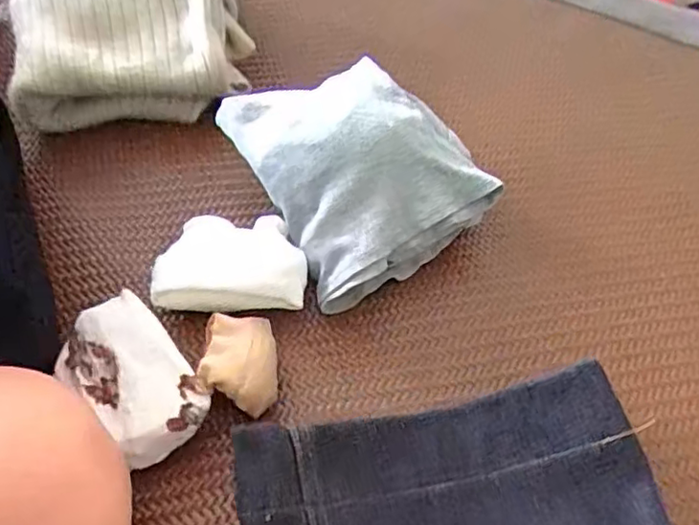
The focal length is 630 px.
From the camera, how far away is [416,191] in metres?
0.43

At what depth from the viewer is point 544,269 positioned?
1.519 feet

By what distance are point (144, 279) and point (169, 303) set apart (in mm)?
60

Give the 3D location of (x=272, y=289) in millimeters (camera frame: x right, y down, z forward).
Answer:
(-49, 17, 404)

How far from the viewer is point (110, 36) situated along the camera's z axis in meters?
0.52

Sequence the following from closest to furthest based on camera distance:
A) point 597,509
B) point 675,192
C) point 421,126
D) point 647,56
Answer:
point 597,509 → point 421,126 → point 675,192 → point 647,56

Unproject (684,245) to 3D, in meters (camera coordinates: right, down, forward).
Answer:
(0.257, -0.013, 0.487)

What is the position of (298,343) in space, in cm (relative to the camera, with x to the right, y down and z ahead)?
(-3.3, 5.3, 41.3)

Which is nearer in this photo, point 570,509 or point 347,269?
point 570,509

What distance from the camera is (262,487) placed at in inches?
11.76

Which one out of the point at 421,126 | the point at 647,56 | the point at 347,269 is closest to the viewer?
the point at 347,269

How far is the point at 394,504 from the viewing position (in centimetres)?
32.1

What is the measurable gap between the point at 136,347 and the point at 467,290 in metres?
0.23

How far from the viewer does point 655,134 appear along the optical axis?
0.57 metres

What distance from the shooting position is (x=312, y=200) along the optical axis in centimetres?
41.9

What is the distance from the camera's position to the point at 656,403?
395mm

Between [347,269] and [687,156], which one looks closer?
[347,269]

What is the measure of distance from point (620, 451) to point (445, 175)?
0.21 meters

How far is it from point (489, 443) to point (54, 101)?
413 mm

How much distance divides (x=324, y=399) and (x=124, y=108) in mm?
298

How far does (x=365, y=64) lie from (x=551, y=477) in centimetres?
31.9

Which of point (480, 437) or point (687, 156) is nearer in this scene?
point (480, 437)

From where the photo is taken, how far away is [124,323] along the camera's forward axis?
1.189 ft
